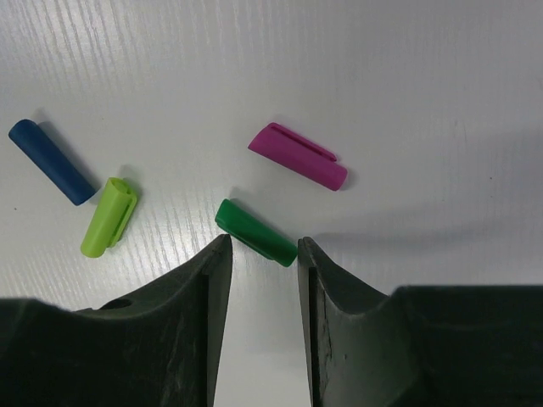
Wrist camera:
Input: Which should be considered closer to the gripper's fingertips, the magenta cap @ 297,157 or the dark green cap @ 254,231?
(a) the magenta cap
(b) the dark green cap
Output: b
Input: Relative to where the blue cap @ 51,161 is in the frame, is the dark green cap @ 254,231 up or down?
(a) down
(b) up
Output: a
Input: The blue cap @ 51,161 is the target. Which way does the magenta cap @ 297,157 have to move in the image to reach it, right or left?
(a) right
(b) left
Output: b
